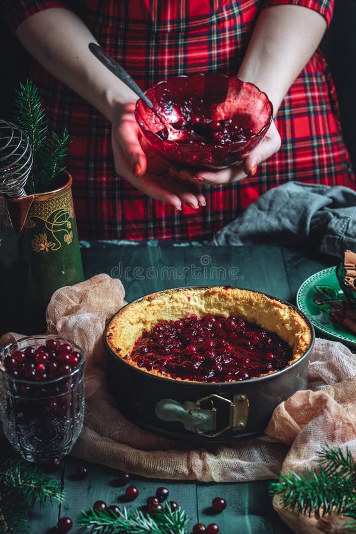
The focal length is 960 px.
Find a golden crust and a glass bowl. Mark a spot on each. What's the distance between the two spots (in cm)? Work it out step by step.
Golden crust: pixel (206, 306), depth ≈ 110.1 cm
Glass bowl: pixel (210, 108), depth ≈ 120.9 cm
Gap across the image ≈ 24.4 cm
Depth gap = 120.9 − 110.1 = 10.8 cm
Distance = √(gap across the image² + depth gap²) = √(24.4² + 10.8²) = 26.7 cm
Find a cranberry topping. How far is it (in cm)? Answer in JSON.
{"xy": [210, 349], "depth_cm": 102.0}
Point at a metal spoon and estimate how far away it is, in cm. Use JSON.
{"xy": [125, 79], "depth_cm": 118.8}
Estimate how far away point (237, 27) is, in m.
1.419
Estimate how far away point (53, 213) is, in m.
1.092
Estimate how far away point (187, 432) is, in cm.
97.1
